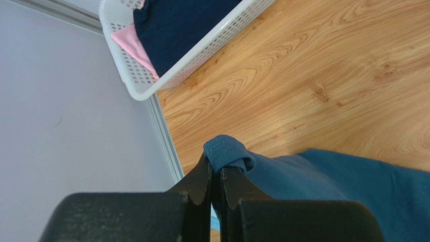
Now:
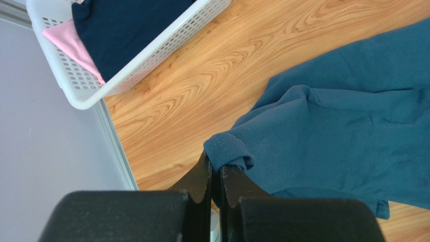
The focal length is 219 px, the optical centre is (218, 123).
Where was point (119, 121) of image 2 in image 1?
[169, 113]
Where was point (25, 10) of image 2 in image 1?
[96, 19]
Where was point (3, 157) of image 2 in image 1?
[80, 139]
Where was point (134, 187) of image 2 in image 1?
[180, 174]
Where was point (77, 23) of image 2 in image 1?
[137, 26]
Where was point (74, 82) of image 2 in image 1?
[134, 77]
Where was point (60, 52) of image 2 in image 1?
[123, 52]
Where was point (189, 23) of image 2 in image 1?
[236, 20]
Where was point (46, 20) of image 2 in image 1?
[113, 25]
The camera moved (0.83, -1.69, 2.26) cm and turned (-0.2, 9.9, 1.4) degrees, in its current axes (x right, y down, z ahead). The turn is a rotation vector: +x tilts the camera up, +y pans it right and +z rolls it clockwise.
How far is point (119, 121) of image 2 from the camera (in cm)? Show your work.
In image 1: (169, 113)
Lens distortion: small
Corrected for the turn = (169, 113) rotated by (0.2, -9.9, -1.4) degrees = (127, 113)
Shift in x = 127 − 119 = 8 px, too small to triangulate
Estimated depth ≈ 46.1 cm
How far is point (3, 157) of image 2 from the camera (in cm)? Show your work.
In image 1: (80, 139)
Lens distortion: small
Corrected for the turn = (80, 139) rotated by (0.2, -9.9, -1.4) degrees = (21, 145)
Shift in x = 21 − 3 = 18 px
Pixels from centre = 21 − 218 = -197 px
Depth = (focal length × move right − pixels from centre × move ahead) ÷ shift = (219 × 0.83 − (-197) × 2.26) ÷ 18 = (181.77 − (-445.22)) ÷ 18 = 626.99 ÷ 18 = 34.8 cm
